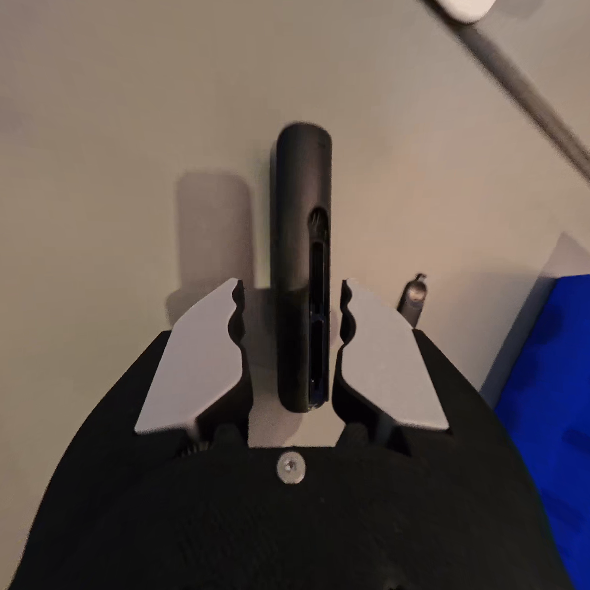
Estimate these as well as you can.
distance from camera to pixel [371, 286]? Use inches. Estimated at 7.7in.
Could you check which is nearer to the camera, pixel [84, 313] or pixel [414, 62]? Pixel [84, 313] is closer.
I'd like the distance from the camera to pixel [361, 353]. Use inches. Roughly 3.2in from the viewpoint.
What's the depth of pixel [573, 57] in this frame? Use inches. Around 8.7in.
